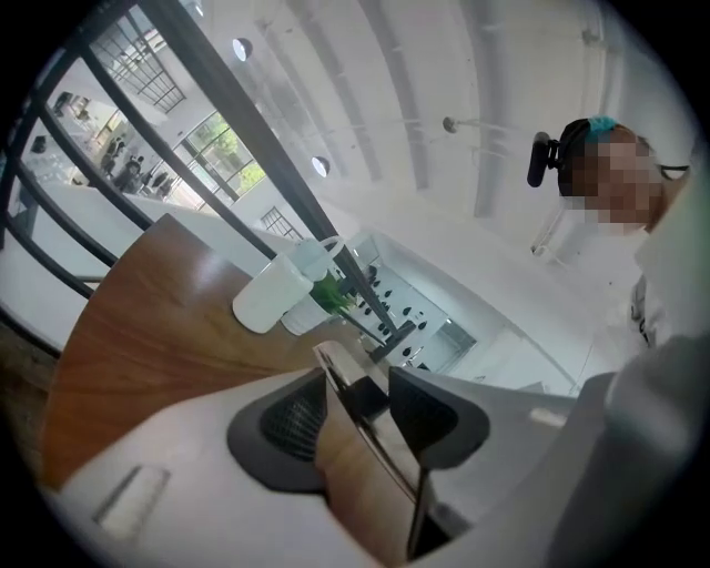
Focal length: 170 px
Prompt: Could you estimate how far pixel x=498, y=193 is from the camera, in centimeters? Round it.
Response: 201 cm.

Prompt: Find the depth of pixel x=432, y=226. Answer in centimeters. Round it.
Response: 285 cm.

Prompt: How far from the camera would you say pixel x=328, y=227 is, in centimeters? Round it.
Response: 60 cm.

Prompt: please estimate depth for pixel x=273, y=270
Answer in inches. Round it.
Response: 10 in.

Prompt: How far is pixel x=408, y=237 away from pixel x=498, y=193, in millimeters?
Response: 1716 mm.

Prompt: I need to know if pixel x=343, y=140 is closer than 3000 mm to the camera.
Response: No.

